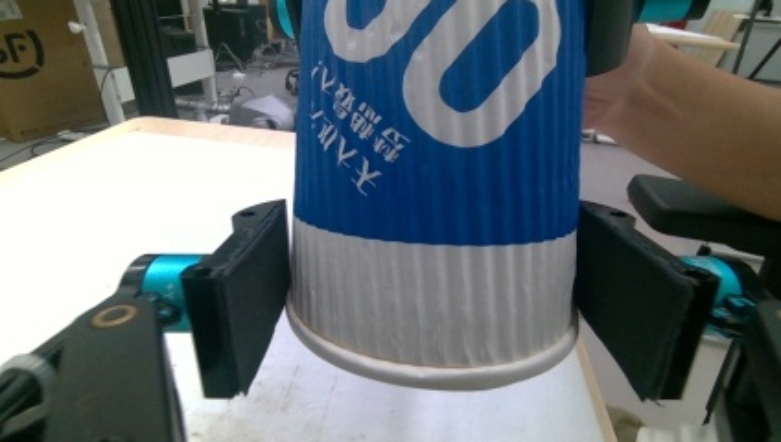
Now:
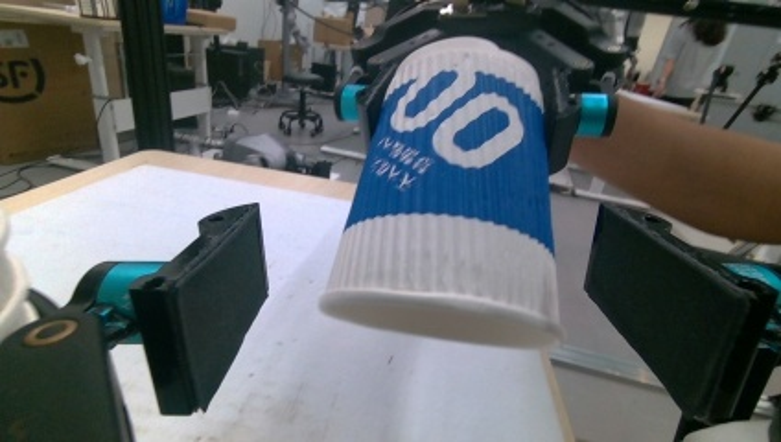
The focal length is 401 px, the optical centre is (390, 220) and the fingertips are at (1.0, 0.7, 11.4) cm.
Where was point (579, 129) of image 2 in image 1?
[642, 16]
